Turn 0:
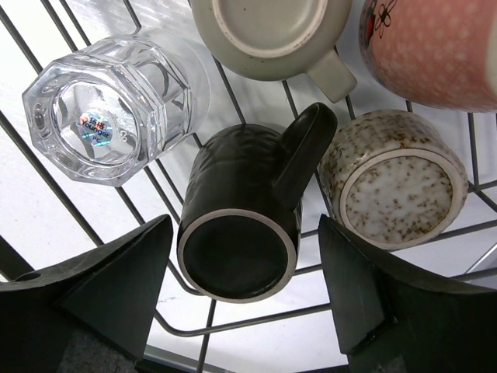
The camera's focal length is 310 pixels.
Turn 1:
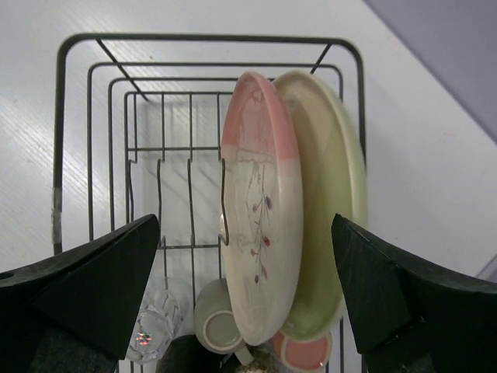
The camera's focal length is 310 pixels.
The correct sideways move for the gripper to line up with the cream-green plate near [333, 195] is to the right.
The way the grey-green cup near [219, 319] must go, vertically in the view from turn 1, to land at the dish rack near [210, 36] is up.
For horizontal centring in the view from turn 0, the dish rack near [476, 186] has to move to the left.
